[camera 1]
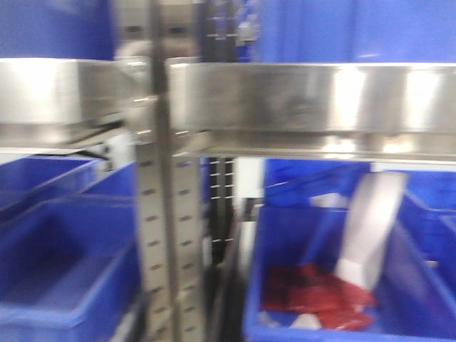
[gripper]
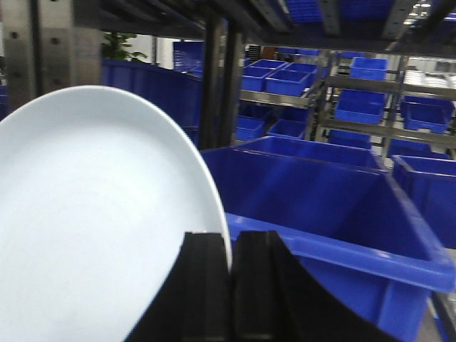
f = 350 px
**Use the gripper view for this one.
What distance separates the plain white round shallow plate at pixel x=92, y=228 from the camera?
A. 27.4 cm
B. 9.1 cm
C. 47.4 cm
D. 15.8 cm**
D.

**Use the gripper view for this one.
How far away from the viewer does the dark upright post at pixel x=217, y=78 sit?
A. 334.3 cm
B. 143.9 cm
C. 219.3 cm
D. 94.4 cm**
D.

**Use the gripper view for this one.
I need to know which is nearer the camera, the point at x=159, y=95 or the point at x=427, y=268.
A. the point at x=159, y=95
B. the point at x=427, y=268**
B.

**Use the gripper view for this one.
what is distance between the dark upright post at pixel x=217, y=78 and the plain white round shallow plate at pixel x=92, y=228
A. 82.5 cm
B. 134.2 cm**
A.

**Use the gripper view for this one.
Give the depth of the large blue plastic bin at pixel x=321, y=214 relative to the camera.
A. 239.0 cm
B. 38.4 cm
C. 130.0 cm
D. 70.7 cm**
D.

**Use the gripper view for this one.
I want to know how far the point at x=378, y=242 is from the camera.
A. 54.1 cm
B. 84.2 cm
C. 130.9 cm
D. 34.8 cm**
A.

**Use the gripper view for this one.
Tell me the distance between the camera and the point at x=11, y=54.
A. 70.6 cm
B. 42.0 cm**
B.

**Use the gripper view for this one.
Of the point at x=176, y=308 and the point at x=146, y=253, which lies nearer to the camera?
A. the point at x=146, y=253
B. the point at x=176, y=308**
B.

